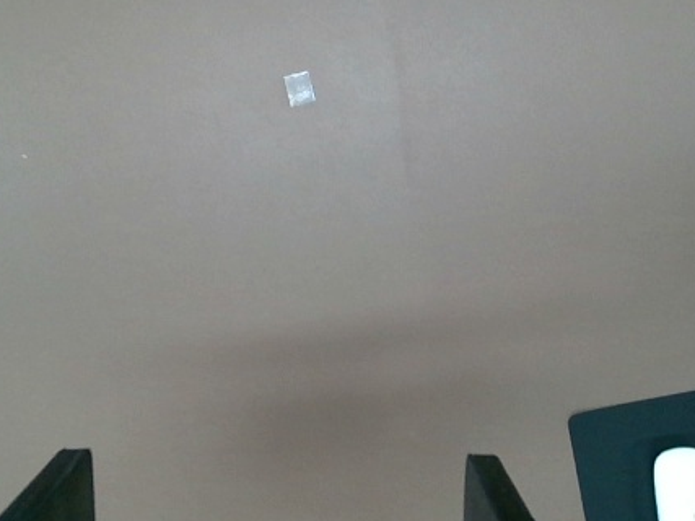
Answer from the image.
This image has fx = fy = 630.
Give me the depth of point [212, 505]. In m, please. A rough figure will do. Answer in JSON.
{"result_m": 0.64}

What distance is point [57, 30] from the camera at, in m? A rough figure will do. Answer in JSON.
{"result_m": 0.59}

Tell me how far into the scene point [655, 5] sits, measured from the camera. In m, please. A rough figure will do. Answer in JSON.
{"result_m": 0.58}

